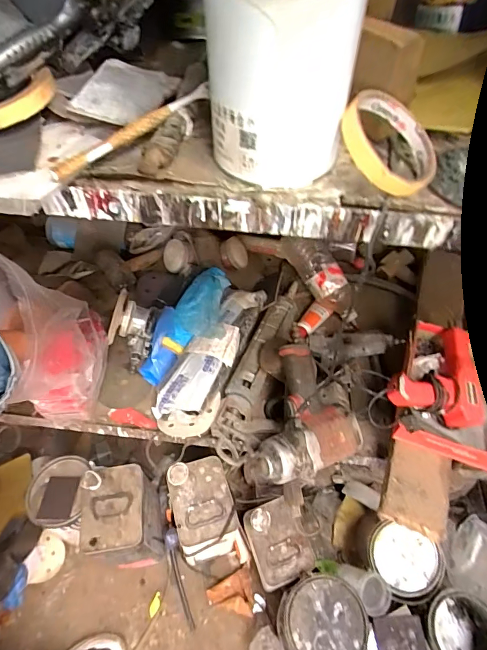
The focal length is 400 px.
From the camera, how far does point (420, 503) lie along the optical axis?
579mm

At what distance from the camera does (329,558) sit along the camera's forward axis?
1009 millimetres

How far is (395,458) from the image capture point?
2.032 ft

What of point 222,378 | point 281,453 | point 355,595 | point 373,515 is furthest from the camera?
point 373,515

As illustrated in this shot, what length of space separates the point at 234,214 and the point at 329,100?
0.17 m

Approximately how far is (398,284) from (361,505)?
0.57m

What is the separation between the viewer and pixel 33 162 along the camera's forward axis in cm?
33.2

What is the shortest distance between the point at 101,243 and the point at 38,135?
2.016ft

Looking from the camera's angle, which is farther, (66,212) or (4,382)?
(4,382)

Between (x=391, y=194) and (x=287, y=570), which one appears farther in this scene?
(x=287, y=570)

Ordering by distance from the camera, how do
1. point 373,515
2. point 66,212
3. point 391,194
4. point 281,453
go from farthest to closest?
point 373,515, point 281,453, point 66,212, point 391,194

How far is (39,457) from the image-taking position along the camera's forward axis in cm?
113.8

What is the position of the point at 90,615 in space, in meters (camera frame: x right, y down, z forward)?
(-0.366, 0.697, 0.952)

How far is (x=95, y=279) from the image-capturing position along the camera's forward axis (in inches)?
36.29

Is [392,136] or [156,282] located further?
[156,282]

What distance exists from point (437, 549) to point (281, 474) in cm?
57.1

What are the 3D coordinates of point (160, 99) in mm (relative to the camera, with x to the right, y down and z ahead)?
(-77, -208, 367)

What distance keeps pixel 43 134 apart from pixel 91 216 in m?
0.10

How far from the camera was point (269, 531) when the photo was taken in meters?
0.91

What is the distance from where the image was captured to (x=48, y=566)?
1.00 m

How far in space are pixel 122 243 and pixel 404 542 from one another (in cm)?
93.8

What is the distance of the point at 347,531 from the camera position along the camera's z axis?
1.03 m

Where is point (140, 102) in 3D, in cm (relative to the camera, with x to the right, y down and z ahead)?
(-9.5, -20.4, 36.6)
